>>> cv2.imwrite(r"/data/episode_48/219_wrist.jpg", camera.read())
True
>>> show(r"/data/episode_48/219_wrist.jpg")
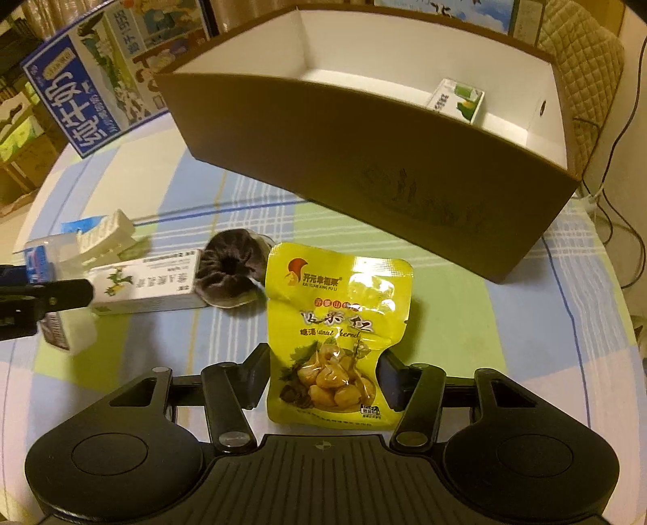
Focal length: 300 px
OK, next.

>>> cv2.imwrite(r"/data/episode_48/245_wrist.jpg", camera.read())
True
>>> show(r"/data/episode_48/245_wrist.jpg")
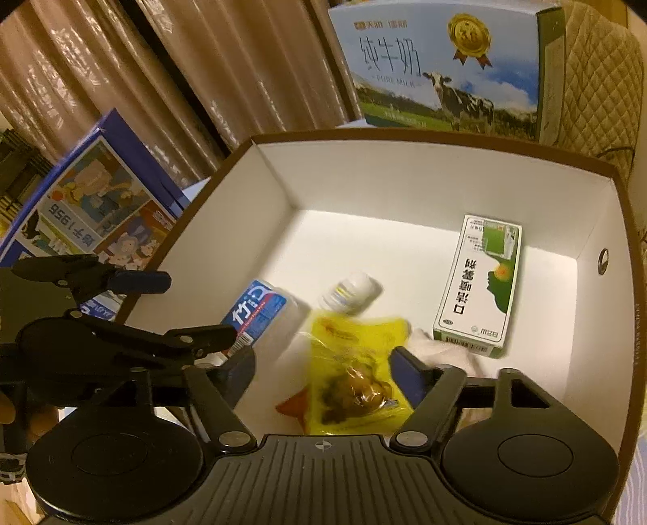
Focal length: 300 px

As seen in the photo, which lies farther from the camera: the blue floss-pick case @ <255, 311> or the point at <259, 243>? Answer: the point at <259, 243>
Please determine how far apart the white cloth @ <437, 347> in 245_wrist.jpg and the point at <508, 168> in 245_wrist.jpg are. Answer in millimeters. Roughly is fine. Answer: 147 millimetres
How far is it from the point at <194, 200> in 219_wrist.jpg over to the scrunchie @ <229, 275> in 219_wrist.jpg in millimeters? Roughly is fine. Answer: 130 millimetres
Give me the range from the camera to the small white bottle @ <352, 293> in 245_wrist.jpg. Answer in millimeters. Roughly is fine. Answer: 261 millimetres
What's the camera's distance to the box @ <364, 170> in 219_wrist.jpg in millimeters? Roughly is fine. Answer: 192 millimetres
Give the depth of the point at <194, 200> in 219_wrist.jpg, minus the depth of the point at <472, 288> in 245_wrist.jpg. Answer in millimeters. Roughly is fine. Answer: 65 millimetres
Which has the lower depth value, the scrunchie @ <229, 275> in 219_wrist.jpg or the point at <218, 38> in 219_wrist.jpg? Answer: the scrunchie @ <229, 275> in 219_wrist.jpg
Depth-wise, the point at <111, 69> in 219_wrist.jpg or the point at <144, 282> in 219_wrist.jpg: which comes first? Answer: the point at <144, 282> in 219_wrist.jpg
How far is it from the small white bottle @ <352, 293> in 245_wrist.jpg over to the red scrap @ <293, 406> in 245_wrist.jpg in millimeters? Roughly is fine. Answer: 109 millimetres
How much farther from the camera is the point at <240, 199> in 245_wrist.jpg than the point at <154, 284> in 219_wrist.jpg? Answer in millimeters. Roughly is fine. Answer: 95 millimetres
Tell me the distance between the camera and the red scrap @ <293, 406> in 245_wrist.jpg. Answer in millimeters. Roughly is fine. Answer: 234 millimetres
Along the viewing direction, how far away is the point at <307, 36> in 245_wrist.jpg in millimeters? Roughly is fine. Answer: 906 millimetres
